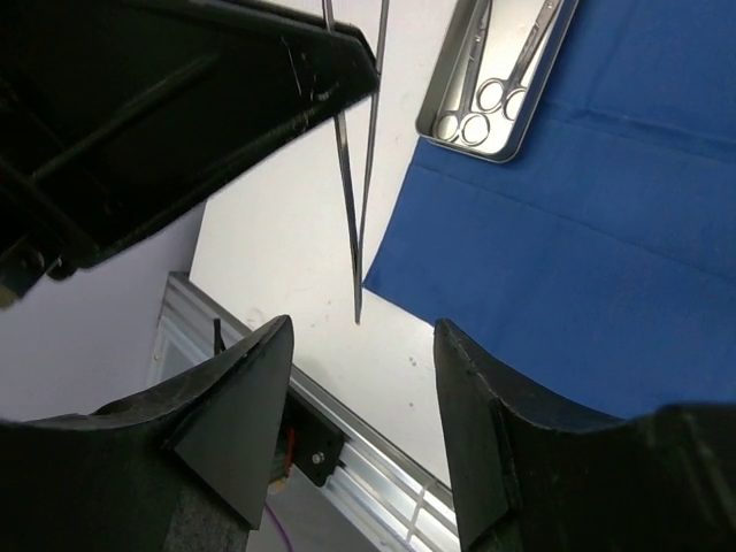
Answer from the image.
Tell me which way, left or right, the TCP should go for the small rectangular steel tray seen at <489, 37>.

Going by the photo, right.

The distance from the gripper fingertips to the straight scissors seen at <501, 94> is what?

About 295 millimeters.

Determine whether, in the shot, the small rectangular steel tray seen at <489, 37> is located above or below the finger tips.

The small rectangular steel tray seen at <489, 37> appears above the finger tips in the shot.

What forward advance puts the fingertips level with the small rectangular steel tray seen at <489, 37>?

About 312 millimeters, forward only.

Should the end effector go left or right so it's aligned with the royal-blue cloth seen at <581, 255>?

Right!

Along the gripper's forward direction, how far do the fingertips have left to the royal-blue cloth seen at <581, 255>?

142 millimeters ahead.

